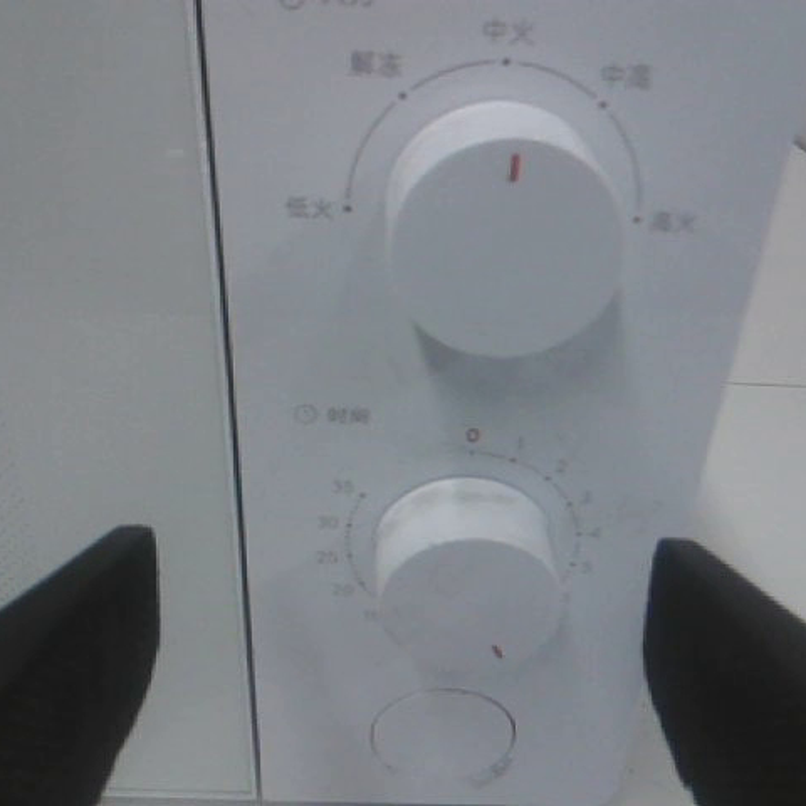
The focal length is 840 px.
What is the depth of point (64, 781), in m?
0.087
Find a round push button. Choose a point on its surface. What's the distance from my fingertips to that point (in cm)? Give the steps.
Where the fingertips would meet: at (413, 590), depth: about 12.0 cm
Round push button: at (444, 732), depth: about 20.7 cm
Forward = object depth - fingertip depth = 20.7 - 12.0 = 8.7 cm
Right of the fingertips: about 0.8 cm
Down from the fingertips: about 5.7 cm
Total distance = sqrt(forward^2 + right^2 + down^2) = sqrt(8.7^2 + 0.8^2 + 5.7^2) = 10.4 cm
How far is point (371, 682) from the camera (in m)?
0.197
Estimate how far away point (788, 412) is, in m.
0.430
